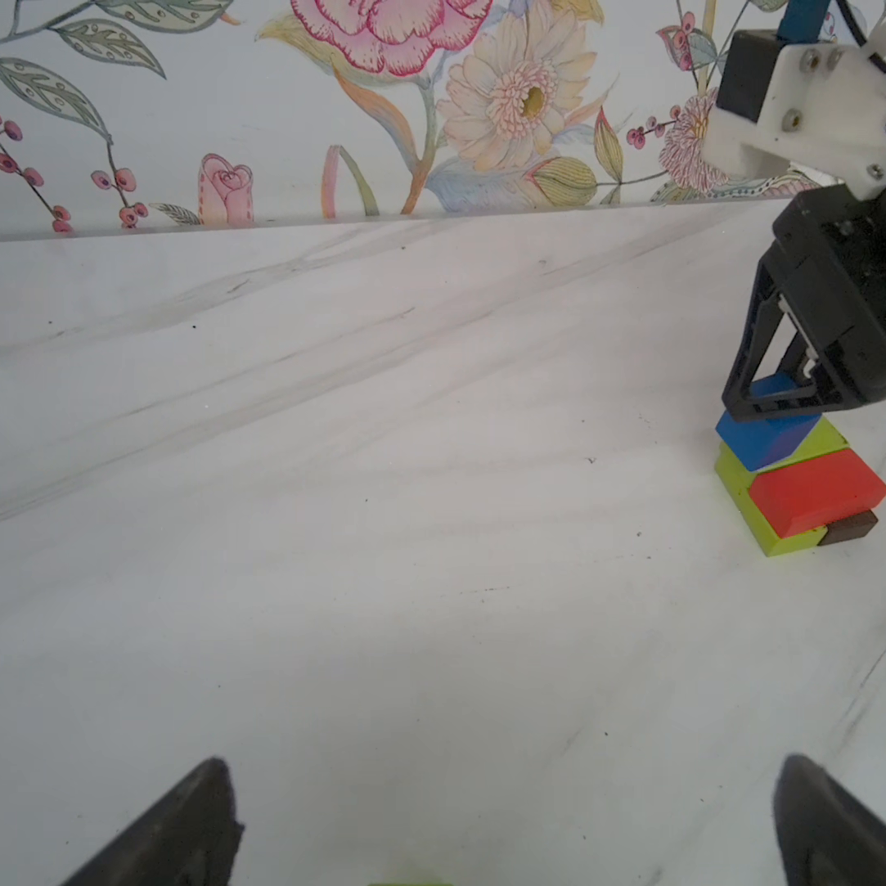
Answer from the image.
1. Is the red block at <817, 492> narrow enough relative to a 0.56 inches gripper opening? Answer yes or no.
no
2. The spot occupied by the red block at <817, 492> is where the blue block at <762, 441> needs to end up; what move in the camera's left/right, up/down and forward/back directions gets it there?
1.1 inches to the right, 1.0 inches down and 0.1 inches forward
